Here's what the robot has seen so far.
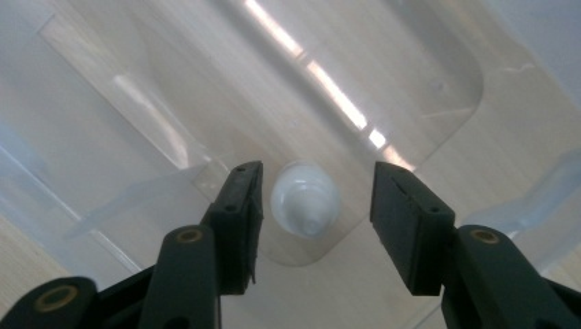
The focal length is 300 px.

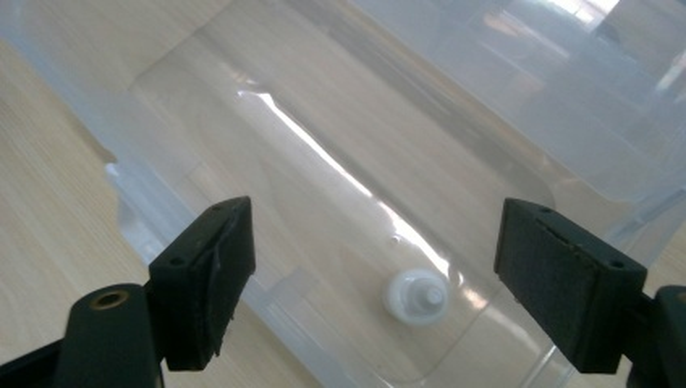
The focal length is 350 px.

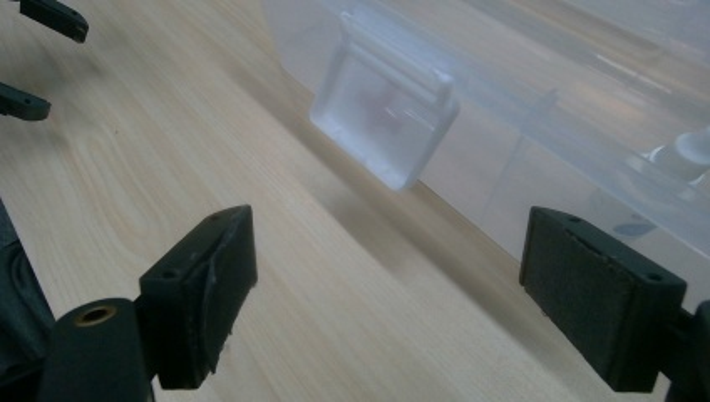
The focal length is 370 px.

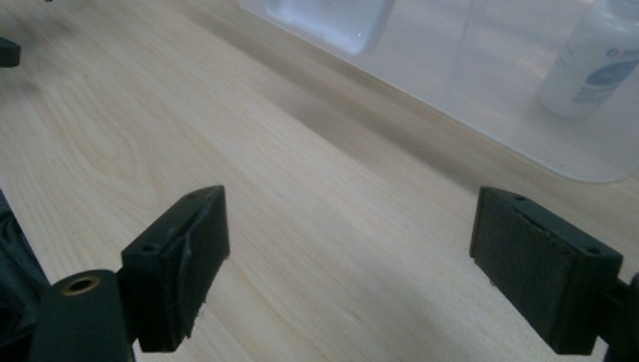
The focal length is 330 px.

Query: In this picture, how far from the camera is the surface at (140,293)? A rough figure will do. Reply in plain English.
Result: From the lens, the surface at (140,293) is about 6 cm away.
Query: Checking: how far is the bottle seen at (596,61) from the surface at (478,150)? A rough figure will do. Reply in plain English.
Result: Between the bottle seen at (596,61) and the surface at (478,150), the distance is 6 cm.
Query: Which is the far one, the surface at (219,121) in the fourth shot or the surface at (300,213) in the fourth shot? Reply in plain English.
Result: Of the surface at (219,121) in the fourth shot and the surface at (300,213) in the fourth shot, the one farther from the camera is the surface at (219,121) in the fourth shot.
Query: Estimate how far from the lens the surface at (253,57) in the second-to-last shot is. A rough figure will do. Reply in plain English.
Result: Measured from the camera, the surface at (253,57) in the second-to-last shot is 30 cm away.
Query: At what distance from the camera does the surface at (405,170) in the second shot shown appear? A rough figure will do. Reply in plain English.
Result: In camera coordinates, the surface at (405,170) in the second shot shown has a depth of 25 cm.
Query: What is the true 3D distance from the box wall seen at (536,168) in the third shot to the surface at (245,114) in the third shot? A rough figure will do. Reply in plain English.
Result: Going straight from the box wall seen at (536,168) in the third shot to the surface at (245,114) in the third shot covers 20 cm.
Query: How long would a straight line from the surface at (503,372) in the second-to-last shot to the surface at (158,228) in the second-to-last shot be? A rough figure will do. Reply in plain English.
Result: Going straight from the surface at (503,372) in the second-to-last shot to the surface at (158,228) in the second-to-last shot covers 21 cm.
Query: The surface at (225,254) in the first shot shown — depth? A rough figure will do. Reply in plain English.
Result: The distance from the camera to the surface at (225,254) in the first shot shown is 8 cm.
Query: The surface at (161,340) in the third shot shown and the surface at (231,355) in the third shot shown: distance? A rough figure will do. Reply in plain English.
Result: In the real scene, the surface at (161,340) in the third shot shown and the surface at (231,355) in the third shot shown are separated by 13 cm, point to point.
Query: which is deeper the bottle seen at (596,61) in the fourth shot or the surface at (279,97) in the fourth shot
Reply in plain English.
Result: Between the bottle seen at (596,61) in the fourth shot and the surface at (279,97) in the fourth shot, the greater distance from the camera belongs to the surface at (279,97) in the fourth shot.
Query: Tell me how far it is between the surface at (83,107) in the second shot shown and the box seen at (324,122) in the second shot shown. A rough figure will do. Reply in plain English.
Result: From the surface at (83,107) in the second shot shown to the box seen at (324,122) in the second shot shown it is 15 cm.
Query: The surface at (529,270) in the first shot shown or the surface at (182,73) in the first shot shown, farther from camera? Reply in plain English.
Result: Of the surface at (529,270) in the first shot shown and the surface at (182,73) in the first shot shown, the one with the larger depth is the surface at (182,73) in the first shot shown.
